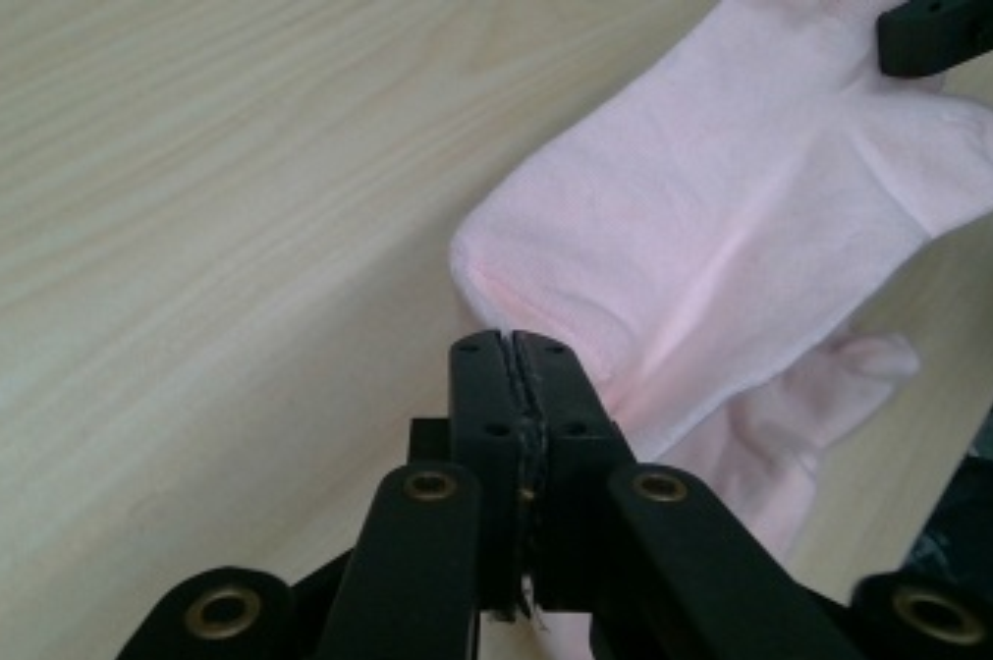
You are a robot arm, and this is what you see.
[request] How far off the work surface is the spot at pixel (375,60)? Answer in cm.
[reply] 0.0 cm.
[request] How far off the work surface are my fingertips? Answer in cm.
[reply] 8.7 cm.
